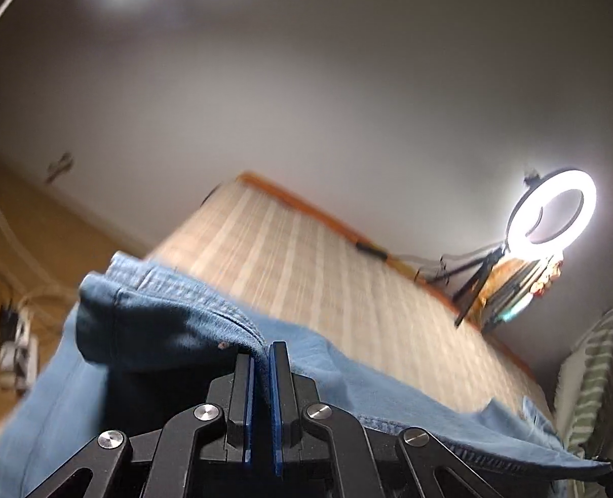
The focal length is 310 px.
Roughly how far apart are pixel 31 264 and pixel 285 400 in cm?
68.4

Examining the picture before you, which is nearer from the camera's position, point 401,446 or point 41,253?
point 401,446

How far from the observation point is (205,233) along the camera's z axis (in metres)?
0.34

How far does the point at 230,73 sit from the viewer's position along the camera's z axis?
509mm

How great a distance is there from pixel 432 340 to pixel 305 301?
0.826ft

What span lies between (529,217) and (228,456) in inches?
25.71

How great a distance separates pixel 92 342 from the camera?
11.0 centimetres

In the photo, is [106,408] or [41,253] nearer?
[106,408]

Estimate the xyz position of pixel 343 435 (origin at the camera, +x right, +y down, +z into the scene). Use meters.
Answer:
(0.011, 0.045, 0.067)

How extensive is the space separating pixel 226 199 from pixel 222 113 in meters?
0.22

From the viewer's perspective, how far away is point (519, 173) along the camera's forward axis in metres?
0.52

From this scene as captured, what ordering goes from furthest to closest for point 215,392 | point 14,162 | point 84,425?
1. point 14,162
2. point 84,425
3. point 215,392

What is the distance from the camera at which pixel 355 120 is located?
1.742 feet

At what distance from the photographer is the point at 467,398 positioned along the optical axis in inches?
15.56

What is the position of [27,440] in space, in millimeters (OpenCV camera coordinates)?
(-152, 106, 95)

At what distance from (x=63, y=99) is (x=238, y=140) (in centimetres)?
47.3

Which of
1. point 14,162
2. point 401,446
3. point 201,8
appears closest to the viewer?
point 401,446

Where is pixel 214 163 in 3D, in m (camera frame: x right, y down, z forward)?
(-0.179, -0.173, 0.590)

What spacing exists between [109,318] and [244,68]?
0.54 meters

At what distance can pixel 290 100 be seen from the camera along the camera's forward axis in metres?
0.53

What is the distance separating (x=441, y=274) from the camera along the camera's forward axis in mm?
616

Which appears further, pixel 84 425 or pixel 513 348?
pixel 513 348

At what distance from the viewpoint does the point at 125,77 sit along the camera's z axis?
1.667 feet
